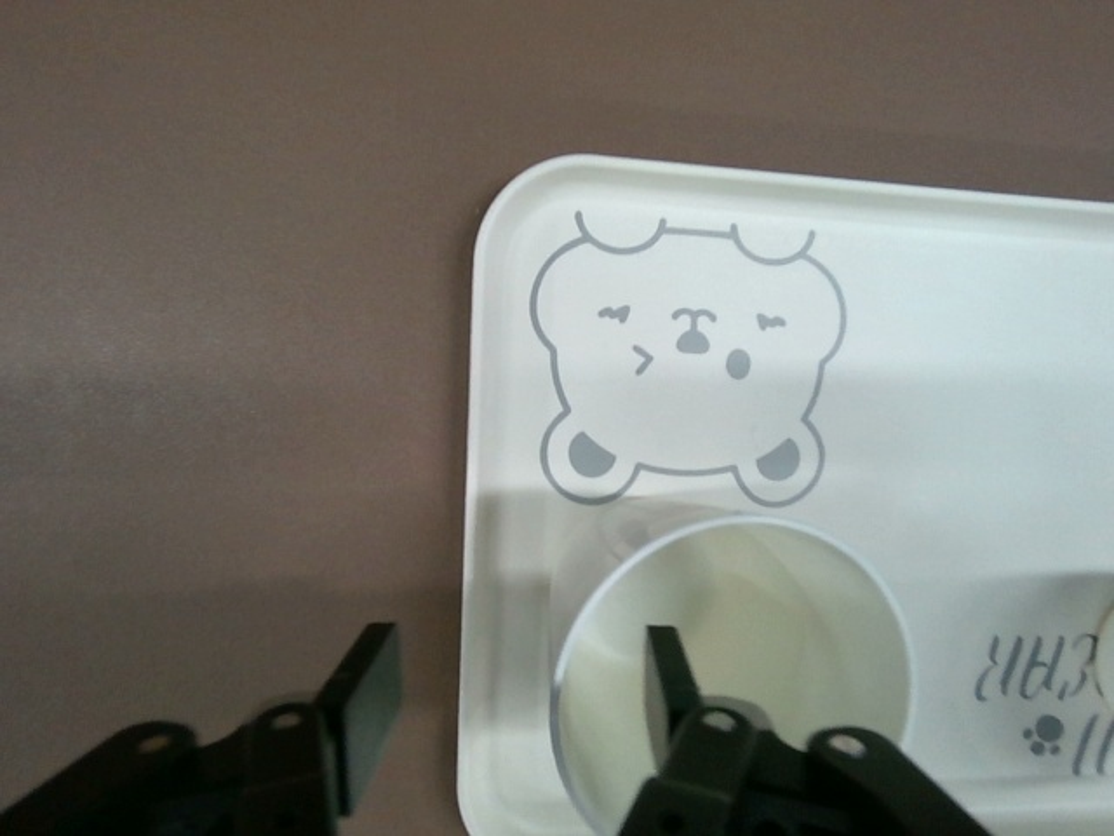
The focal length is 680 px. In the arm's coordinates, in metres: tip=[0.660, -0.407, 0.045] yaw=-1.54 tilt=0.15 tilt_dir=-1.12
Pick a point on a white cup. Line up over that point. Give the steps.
White cup: at (742, 634)
Where the gripper would land: (509, 623)
Offset right in the image ≈ 0.069 m
Offset up in the image ≈ -0.003 m
Image right, in the arm's axes = (cos(yaw), sin(yaw)) = (cos(-1.54), sin(-1.54)) = (0.031, -1.000)
Image up, in the arm's axes = (-sin(yaw), cos(yaw)) = (1.000, 0.031)
Move = offset right · image right + offset up · image up = 0.069 · (0.031, -1.000) + (-0.003) · (1.000, 0.031) = (-0.001, -0.069) m
Target = tip + move = (0.660, -0.407) + (-0.001, -0.069) = (0.659, -0.476) m
Length of the move = √((-0.001)² + (-0.069)²) = 0.069 m
Already lined up (within 0.02 m)? 0.069 ≥ 0.02, so no
